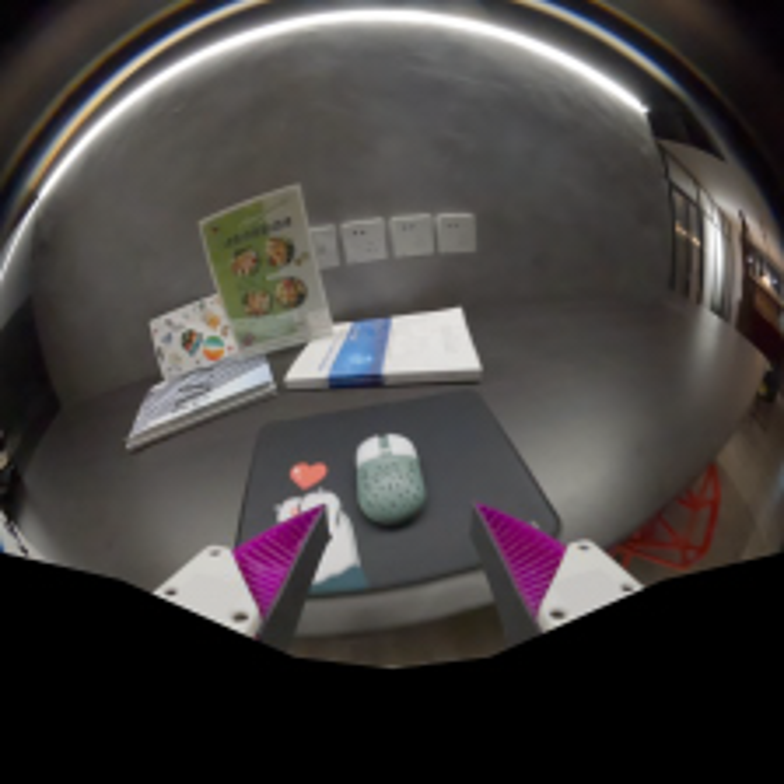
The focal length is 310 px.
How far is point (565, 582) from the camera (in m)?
0.069
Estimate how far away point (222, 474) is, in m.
0.321
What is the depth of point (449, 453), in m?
0.322
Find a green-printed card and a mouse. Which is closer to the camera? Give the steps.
Green-printed card: pixel (264, 271), depth ≈ 51.2 cm
Mouse: pixel (390, 484), depth ≈ 25.5 cm
Depths: 25.5 < 51.2
Closer to the camera: mouse
